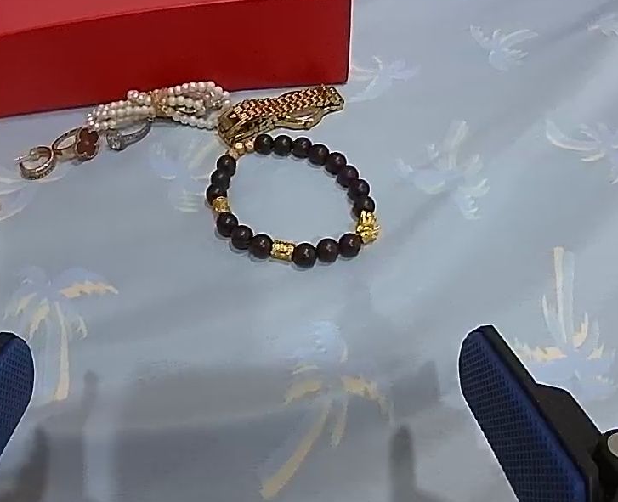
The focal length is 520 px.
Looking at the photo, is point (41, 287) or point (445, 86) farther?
point (445, 86)

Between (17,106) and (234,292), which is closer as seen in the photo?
(234,292)

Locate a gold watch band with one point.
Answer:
(280, 111)

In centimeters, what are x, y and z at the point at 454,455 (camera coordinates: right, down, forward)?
(4.4, 6.1, 14.5)

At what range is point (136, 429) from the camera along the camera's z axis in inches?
5.86

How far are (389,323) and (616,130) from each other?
0.522ft

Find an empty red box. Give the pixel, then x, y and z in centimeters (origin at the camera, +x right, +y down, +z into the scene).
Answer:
(153,37), at (-6.7, -9.3, 20.9)

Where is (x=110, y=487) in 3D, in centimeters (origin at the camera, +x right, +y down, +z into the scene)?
(-5.6, 7.2, 13.7)

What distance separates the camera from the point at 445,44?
0.864 ft

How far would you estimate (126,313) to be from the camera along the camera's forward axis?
0.564 feet

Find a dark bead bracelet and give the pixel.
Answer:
(293, 207)

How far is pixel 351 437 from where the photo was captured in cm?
14.9

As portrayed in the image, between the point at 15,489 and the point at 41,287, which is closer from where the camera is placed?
the point at 15,489

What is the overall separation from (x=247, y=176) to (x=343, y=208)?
0.041m

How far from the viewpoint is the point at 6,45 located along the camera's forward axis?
19.7 cm

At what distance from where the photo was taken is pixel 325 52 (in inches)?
8.86

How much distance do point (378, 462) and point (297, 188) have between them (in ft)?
0.355

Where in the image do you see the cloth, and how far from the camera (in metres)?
(586, 131), 0.224 metres

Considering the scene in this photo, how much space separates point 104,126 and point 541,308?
7.71 inches

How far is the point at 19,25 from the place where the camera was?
0.283m

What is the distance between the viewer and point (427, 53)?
0.258 meters
